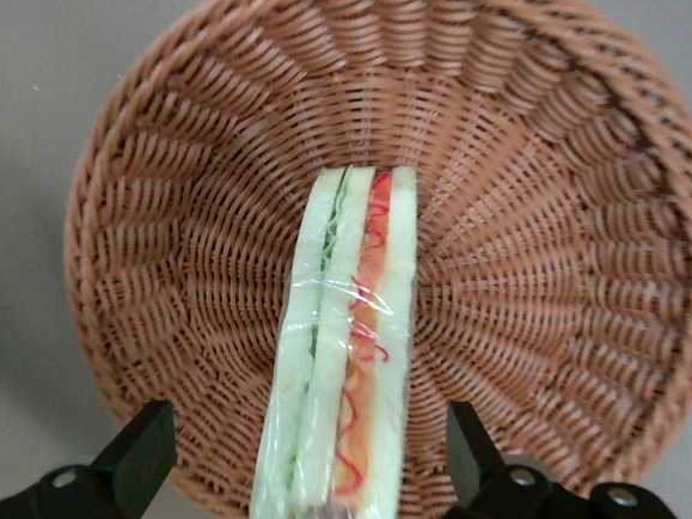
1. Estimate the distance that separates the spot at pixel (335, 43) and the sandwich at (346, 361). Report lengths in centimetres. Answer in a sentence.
They're about 13.7 centimeters apart.
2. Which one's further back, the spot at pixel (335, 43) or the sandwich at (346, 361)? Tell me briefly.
The spot at pixel (335, 43), I'd say.
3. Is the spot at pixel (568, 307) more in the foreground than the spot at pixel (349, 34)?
No
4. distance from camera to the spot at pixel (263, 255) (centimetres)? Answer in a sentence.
That's 24.6 centimeters.
